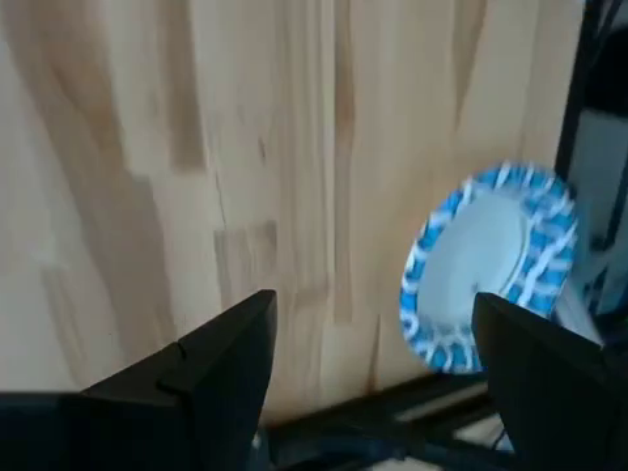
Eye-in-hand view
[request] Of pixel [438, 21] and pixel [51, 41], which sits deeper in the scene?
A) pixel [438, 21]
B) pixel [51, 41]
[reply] A) pixel [438, 21]
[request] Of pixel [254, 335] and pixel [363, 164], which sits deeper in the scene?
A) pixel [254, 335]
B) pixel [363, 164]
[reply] B) pixel [363, 164]
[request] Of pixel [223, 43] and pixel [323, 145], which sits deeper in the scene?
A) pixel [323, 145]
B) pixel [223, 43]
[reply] A) pixel [323, 145]
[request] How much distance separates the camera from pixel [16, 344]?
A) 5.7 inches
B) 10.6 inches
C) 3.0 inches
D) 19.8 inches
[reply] B) 10.6 inches
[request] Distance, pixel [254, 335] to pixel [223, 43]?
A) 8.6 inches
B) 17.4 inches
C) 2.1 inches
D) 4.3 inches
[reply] A) 8.6 inches
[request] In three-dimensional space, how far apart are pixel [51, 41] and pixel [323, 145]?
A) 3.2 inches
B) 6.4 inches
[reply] B) 6.4 inches
